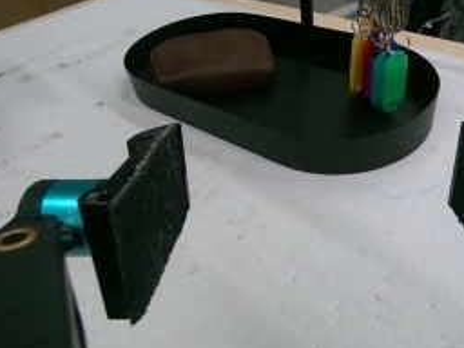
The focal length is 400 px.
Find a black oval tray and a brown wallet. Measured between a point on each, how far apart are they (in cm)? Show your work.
Black oval tray: at (303, 124), depth ≈ 31.0 cm
Brown wallet: at (216, 62), depth ≈ 34.0 cm
Offset across the image ≈ 9.3 cm
Depth offset = 34.0 - 31.0 = 3.0 cm
Total distance = sqrt(offset across the image^2 + depth offset^2) = sqrt(9.3^2 + 3.0^2) = 9.8 cm
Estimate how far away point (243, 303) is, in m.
0.199
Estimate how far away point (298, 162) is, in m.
0.266
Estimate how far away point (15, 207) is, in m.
0.268
